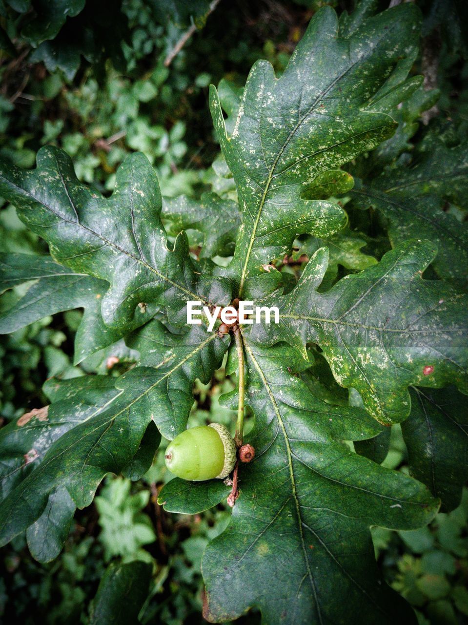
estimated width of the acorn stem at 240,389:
0.002m
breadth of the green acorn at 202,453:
0.017m
